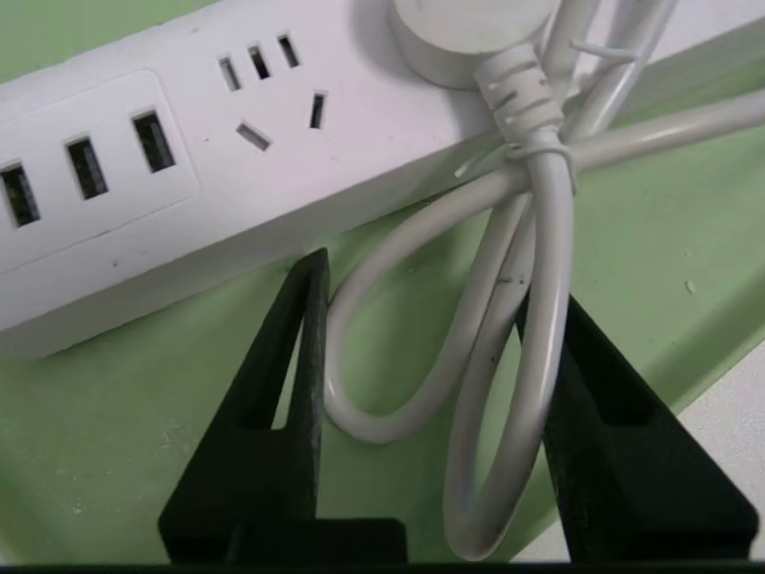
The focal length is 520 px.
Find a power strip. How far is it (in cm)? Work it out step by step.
Location: (81, 194)
Edge pixels: (125, 38), (217, 283)
Apparent size = √((217 − 125)² + (283 − 38)²) = 262 px
Physical size ≈ 5.6 cm
Depth = focal length × physical size / apparent size = 520 × 5.6 / 262 = 11.1 cm
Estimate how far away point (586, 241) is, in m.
0.133
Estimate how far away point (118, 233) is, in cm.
10.6
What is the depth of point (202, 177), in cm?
10.2
